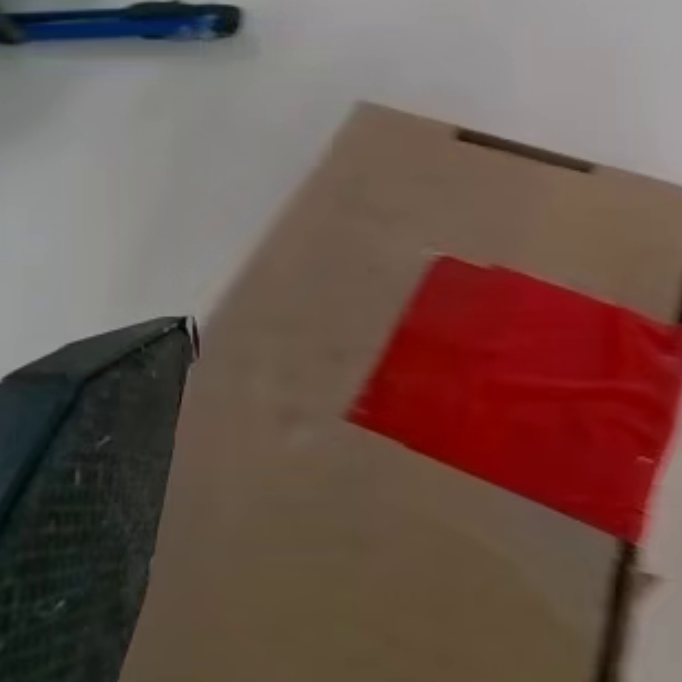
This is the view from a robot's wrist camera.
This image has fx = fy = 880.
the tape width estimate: 5.5 cm
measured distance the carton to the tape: 5.1 cm
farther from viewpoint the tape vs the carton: the tape
